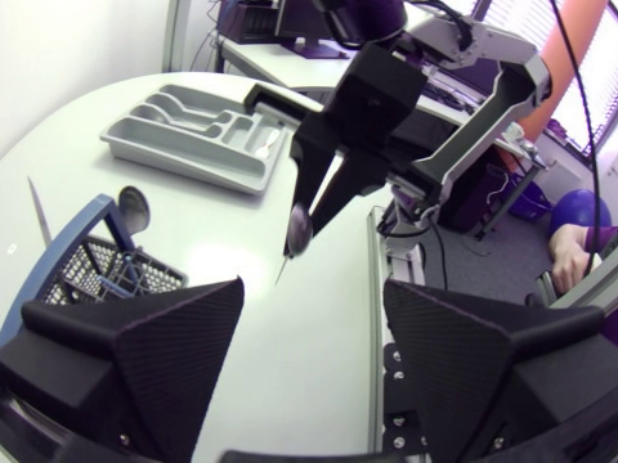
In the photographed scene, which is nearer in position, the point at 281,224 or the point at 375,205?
the point at 281,224

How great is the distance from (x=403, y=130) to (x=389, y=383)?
240.9cm

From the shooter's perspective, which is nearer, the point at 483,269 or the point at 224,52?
the point at 224,52

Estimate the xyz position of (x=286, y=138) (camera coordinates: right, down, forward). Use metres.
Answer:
(-0.056, -0.227, 0.686)

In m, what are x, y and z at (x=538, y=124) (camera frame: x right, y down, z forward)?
(1.780, -0.790, 1.621)

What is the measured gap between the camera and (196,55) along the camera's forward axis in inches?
48.93

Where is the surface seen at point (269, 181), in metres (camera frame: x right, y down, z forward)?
(-0.078, -0.098, 0.570)

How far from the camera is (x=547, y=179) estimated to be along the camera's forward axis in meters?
2.338

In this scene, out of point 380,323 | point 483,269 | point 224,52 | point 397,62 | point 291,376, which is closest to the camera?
point 397,62

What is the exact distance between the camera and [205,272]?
16.06 inches

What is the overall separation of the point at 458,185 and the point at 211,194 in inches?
67.31

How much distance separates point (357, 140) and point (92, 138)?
0.635 meters

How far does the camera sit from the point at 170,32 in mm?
704

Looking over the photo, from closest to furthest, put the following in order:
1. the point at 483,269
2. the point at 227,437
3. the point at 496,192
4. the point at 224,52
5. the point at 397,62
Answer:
1. the point at 397,62
2. the point at 227,437
3. the point at 224,52
4. the point at 496,192
5. the point at 483,269

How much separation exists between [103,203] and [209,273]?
235mm

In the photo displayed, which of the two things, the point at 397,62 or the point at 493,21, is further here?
the point at 493,21

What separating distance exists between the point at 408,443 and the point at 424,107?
134.6 cm

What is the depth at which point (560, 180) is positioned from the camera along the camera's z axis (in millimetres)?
2279

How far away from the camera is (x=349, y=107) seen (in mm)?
180

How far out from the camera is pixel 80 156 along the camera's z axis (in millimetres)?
466

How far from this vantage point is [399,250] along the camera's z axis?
48.1cm

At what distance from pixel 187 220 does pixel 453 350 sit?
0.463m

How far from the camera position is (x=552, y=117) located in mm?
2028
